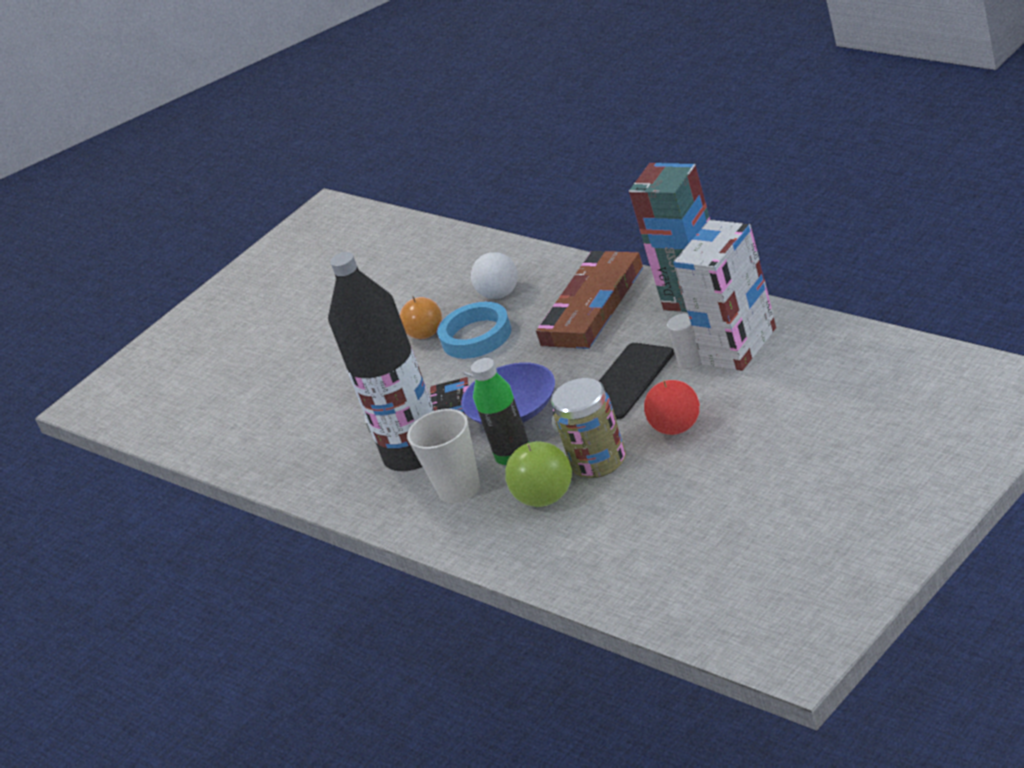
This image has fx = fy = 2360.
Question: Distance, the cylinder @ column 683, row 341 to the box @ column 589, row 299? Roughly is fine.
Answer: 0.2 m

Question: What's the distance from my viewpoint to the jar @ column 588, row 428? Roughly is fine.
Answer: I'd estimate 2.9 m.

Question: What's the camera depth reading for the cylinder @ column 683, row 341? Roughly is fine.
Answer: The cylinder @ column 683, row 341 sits about 3.1 m away.

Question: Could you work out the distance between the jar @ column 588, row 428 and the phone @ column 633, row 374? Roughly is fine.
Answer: Somewhere around 0.2 m.

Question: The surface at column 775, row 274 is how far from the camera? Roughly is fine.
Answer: It's roughly 4.4 m from the lens.

